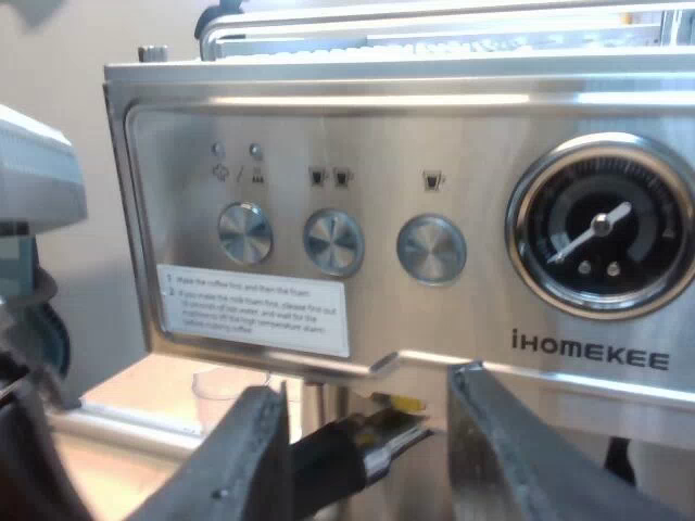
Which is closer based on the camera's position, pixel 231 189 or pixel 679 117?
pixel 679 117

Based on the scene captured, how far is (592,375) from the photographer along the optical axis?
180 millimetres

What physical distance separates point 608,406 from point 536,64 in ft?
0.302

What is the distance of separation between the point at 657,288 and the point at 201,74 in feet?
0.464

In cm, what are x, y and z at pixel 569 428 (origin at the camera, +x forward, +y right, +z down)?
(18.8, 6.0, 4.4)

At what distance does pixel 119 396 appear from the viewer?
67.3cm

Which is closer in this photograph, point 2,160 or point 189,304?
point 2,160

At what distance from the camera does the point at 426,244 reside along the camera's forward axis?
18.8 cm

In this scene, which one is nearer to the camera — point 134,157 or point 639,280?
point 639,280

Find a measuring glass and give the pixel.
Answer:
(217, 393)

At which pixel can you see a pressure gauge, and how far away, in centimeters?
[603, 228], 16.9 centimeters

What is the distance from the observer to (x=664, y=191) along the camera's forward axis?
0.523ft

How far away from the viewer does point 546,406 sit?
0.618 feet

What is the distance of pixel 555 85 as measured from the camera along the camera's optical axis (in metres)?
0.163

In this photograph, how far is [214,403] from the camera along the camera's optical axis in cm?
43.9

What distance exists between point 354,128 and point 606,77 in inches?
2.60

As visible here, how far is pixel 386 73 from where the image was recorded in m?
0.178

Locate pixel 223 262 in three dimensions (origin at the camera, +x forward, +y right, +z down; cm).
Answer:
(21.8, -4.4, -0.3)

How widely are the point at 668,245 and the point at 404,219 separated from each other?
0.068m
